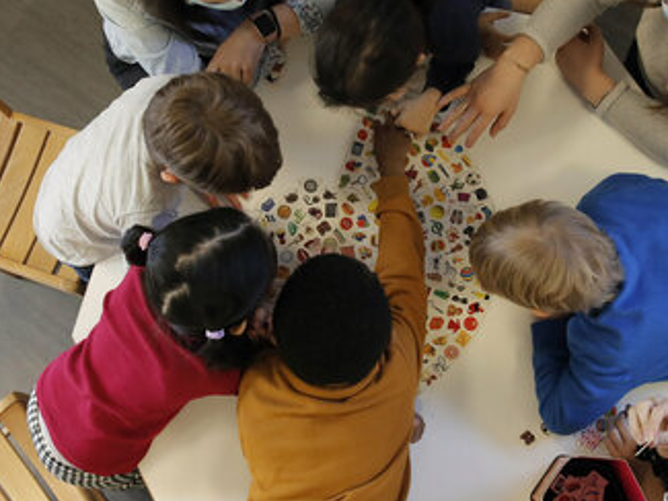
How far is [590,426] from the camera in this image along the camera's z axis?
55.0 inches

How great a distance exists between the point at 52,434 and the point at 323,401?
2.01 ft

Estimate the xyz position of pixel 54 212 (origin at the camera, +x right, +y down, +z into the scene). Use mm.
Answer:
(-546, -75, 1481)

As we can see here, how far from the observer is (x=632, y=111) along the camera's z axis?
1464 mm

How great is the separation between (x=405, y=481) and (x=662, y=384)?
20.0 inches

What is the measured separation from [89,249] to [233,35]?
531 millimetres

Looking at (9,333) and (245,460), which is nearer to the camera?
(245,460)

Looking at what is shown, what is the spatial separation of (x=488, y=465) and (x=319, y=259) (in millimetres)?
510

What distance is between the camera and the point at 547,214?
1.25m

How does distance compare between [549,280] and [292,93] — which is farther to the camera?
[292,93]

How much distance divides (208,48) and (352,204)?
571 millimetres

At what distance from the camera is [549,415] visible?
133 cm

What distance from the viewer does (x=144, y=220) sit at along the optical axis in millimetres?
1440

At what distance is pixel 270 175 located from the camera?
4.35 ft

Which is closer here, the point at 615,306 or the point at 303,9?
the point at 615,306

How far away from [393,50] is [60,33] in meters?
1.62

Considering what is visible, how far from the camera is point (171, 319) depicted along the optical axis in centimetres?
124

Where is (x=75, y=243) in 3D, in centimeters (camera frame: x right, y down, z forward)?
(-51, -2, 151)

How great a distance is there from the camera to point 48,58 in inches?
96.8

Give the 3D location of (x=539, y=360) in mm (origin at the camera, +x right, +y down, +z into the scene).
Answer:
(368, 196, 1371)

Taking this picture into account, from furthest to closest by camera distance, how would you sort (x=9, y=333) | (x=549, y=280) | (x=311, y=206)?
1. (x=9, y=333)
2. (x=311, y=206)
3. (x=549, y=280)

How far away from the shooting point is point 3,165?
188cm

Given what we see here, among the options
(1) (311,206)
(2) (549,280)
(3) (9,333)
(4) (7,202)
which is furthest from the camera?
(3) (9,333)
